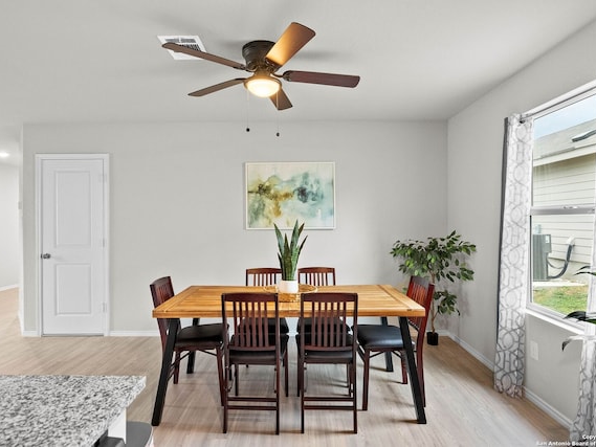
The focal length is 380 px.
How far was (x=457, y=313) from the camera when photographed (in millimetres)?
4284

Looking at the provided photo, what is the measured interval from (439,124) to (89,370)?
455 cm

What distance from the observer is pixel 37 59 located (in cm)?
272

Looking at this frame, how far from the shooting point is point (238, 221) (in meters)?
4.49

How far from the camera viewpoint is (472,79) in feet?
10.6

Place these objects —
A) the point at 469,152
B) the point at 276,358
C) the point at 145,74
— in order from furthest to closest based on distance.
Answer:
the point at 469,152
the point at 145,74
the point at 276,358

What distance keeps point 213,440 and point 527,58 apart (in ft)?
11.3

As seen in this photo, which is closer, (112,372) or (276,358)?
(276,358)

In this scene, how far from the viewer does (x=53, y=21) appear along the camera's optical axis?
2.23 meters

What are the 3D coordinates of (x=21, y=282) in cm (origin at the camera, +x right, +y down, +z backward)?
(-345, 73, -463)

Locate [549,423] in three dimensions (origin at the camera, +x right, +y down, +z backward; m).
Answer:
(1.69, 1.35, -2.57)

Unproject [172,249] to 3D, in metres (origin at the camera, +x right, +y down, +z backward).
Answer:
(-1.51, 0.31, -4.48)

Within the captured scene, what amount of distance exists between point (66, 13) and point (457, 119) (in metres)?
3.75

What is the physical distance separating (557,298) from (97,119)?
4.81m

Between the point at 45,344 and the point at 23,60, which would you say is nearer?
the point at 23,60

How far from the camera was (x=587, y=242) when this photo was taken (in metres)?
2.51

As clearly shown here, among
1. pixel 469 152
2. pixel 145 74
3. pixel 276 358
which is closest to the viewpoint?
pixel 276 358

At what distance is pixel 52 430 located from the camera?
72 cm

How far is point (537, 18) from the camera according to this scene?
89.0 inches

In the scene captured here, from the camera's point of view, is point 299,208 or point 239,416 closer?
point 239,416

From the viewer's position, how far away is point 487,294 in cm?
363

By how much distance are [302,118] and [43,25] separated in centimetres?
267

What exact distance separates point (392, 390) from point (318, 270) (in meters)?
1.23
